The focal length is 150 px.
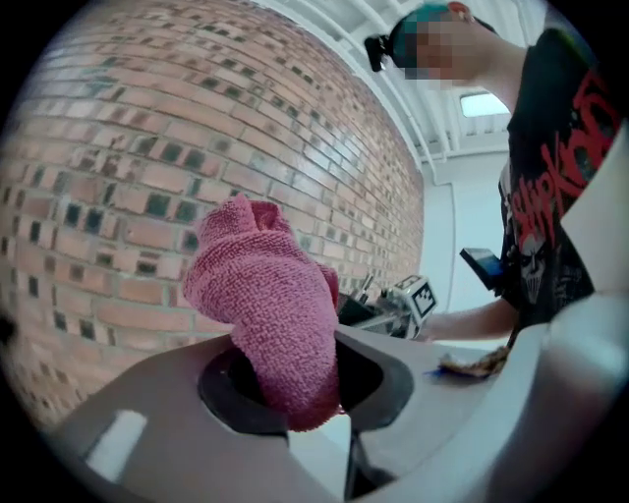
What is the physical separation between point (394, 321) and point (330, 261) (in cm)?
35.3

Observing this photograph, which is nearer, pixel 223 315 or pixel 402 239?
pixel 223 315

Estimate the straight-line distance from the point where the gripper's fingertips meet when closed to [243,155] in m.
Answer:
0.42

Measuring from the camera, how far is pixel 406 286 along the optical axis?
25.5 cm

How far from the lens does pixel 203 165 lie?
0.27m

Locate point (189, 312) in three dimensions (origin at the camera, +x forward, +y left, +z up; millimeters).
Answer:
(265, 293, -147)

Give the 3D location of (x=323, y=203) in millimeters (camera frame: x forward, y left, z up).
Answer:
(516, -27, 163)

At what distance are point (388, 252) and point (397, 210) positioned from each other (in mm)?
330

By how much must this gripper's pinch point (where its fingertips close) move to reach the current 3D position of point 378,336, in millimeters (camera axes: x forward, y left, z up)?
(-32, -30, 1)

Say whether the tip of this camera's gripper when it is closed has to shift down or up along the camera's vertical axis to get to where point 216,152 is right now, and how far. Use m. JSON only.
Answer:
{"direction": "up", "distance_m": 0.289}

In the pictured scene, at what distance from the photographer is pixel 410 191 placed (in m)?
1.19

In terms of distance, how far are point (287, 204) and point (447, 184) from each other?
2.05 m

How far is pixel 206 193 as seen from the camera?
28.4 cm

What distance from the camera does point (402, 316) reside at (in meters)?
0.22

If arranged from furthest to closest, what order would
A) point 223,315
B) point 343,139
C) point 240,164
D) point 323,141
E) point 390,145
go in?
1. point 390,145
2. point 343,139
3. point 323,141
4. point 240,164
5. point 223,315

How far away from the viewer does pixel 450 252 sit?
1.31 metres

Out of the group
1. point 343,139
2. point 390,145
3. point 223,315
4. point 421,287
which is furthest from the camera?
point 390,145

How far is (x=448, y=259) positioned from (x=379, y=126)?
1.50 m

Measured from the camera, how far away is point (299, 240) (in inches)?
18.05

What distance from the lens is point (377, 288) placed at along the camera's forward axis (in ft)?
2.75

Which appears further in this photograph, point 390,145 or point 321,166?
point 390,145

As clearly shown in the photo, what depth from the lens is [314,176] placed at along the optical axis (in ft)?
1.58

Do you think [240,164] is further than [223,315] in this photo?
Yes

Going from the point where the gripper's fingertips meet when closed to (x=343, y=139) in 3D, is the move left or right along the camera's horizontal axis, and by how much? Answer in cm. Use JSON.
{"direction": "right", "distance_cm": 11.3}

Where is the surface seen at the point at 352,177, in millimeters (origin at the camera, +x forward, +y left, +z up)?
(615, -160, 322)

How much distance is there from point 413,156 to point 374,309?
5.943 ft

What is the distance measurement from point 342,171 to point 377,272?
0.58m
